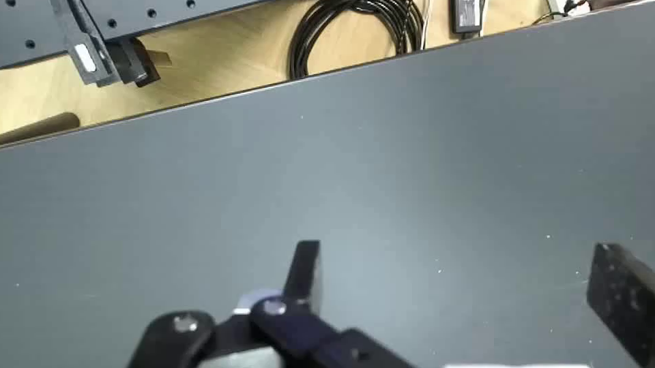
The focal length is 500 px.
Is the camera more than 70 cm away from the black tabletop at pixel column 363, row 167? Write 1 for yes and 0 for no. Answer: 0
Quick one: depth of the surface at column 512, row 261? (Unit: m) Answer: approx. 0.507 m
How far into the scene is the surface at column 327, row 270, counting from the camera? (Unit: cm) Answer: approx. 48.0 cm
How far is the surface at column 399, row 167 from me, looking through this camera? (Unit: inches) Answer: approx. 18.3 in
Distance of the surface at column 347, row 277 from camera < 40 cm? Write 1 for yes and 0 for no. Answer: 0
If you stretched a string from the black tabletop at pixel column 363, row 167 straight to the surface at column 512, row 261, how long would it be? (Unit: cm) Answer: approx. 19.1 cm
